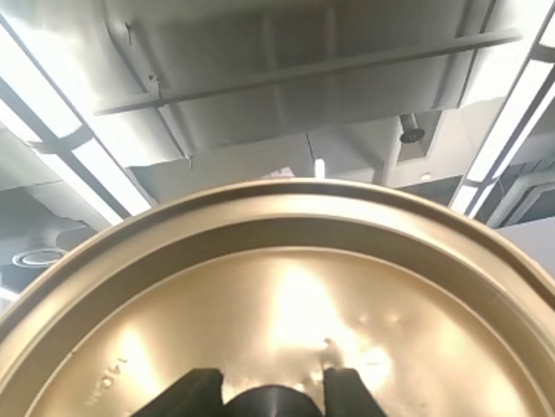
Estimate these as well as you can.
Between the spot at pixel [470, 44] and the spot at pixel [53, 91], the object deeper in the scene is the spot at pixel [470, 44].
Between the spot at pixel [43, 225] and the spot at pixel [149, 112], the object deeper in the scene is the spot at pixel [43, 225].
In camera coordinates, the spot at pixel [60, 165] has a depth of 2.30 metres.
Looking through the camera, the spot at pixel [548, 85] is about 2.34 metres away.
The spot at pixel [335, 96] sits 2.54 metres from the camera.
